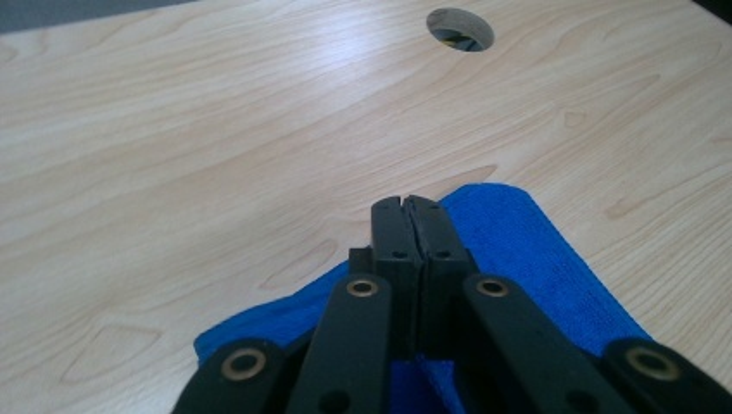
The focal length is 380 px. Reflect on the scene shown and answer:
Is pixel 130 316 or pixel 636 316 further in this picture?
pixel 636 316

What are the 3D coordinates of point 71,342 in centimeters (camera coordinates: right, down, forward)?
(-10.2, 4.7, 12.9)

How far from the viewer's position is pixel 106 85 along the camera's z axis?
0.189 metres

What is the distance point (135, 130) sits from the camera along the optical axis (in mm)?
178

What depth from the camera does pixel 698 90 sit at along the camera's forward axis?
26.8cm

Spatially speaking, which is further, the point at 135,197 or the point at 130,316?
the point at 135,197

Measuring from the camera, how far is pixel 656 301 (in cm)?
17.2

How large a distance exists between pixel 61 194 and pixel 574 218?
23.6 centimetres

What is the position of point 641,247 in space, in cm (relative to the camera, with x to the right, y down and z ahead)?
(13.8, 2.0, 18.7)

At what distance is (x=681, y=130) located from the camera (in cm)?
24.2

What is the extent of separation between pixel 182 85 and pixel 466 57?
0.571ft

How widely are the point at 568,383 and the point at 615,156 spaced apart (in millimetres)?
214

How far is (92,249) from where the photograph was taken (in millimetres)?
146

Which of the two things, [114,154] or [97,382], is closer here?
[97,382]

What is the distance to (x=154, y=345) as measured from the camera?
132 millimetres

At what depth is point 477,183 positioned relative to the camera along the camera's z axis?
18.5cm

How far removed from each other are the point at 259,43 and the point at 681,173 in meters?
0.261

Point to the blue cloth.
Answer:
(517,250)
